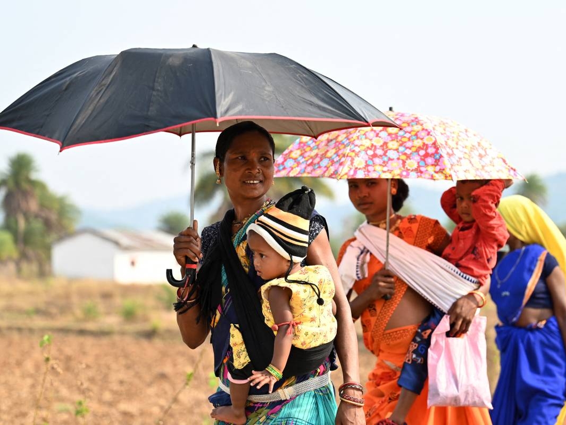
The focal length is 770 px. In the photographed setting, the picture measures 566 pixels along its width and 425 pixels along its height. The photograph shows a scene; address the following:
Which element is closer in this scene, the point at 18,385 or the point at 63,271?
the point at 18,385

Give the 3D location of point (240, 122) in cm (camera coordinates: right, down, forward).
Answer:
(-16, -35, 298)

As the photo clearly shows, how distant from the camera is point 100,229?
67482 mm

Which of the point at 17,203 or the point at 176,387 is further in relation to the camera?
the point at 17,203

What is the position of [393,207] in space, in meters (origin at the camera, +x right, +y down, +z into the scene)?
(0.63, -0.03, 4.37)

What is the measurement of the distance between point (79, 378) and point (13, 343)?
12.2 metres

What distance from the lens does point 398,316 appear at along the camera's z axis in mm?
4088

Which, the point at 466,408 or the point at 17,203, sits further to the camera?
the point at 17,203

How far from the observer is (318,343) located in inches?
108

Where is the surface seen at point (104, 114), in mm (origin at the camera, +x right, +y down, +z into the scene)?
(-584, -321, 2505)

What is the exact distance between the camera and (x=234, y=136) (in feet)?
9.73

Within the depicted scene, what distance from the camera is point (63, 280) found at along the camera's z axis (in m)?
40.6

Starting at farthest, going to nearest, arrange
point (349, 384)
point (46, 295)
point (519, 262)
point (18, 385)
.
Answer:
point (46, 295), point (18, 385), point (519, 262), point (349, 384)

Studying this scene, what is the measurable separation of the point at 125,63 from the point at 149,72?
6.0 inches

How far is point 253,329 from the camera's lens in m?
2.80

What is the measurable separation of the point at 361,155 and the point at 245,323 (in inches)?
51.9

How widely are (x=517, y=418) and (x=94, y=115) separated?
3.58m

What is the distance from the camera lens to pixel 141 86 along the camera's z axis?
100 inches

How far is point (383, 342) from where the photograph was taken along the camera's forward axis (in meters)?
4.13

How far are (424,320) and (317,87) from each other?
1783 millimetres

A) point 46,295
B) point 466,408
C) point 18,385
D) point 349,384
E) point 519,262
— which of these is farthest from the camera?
point 46,295

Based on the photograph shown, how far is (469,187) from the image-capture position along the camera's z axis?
3.99m

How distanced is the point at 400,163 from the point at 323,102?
116 cm
